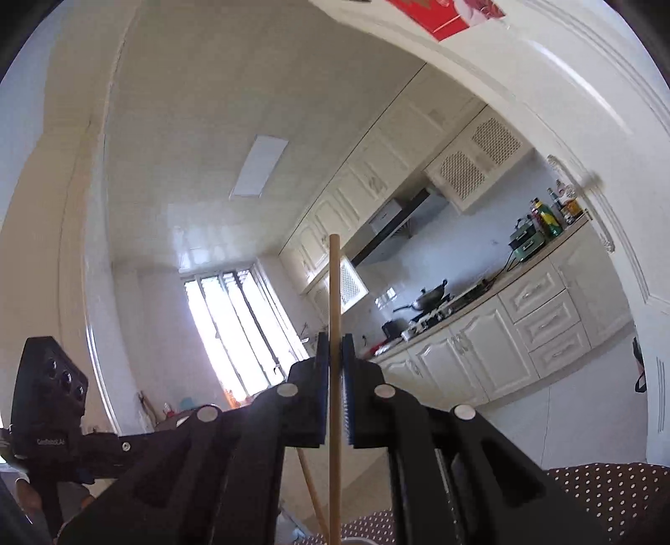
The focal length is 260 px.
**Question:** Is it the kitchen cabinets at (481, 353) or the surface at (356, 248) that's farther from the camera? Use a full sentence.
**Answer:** Between the kitchen cabinets at (481, 353) and the surface at (356, 248), the object deeper in the scene is the surface at (356, 248).

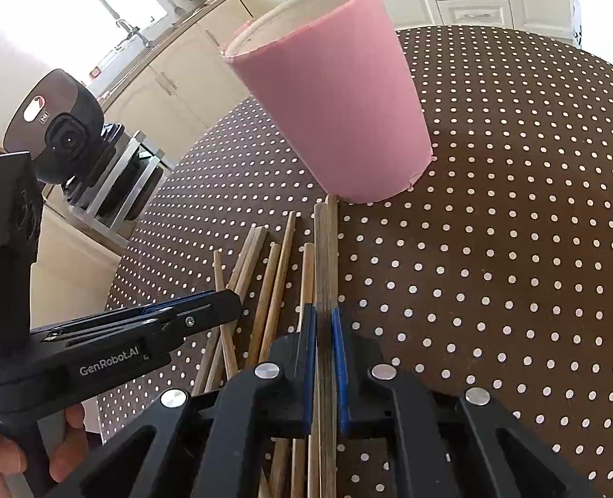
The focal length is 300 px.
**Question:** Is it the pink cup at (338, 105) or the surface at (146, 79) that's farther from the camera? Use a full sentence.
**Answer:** Between the pink cup at (338, 105) and the surface at (146, 79), the object deeper in the scene is the surface at (146, 79).

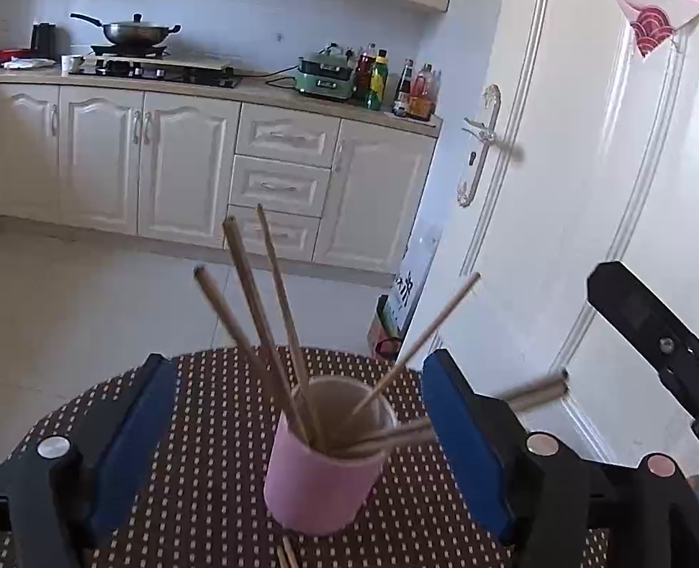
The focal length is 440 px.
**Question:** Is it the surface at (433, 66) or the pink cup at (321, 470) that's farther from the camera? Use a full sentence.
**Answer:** Between the surface at (433, 66) and the pink cup at (321, 470), the object deeper in the scene is the surface at (433, 66).

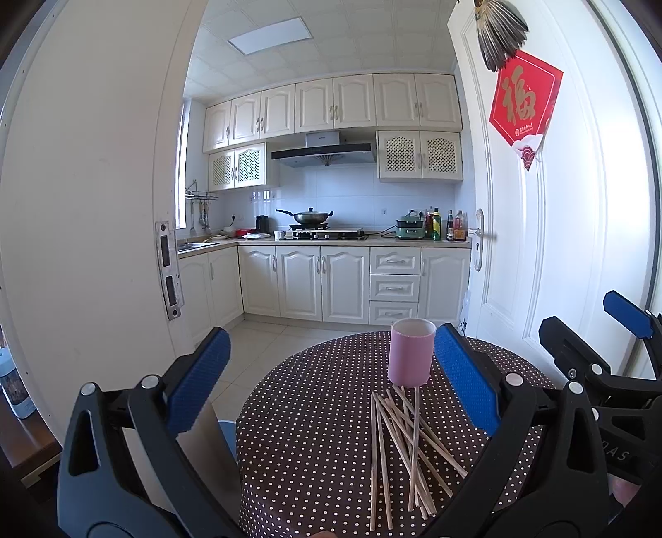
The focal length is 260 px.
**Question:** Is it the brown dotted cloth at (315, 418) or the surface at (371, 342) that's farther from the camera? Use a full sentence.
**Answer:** Between the brown dotted cloth at (315, 418) and the surface at (371, 342), the object deeper in the scene is the surface at (371, 342).

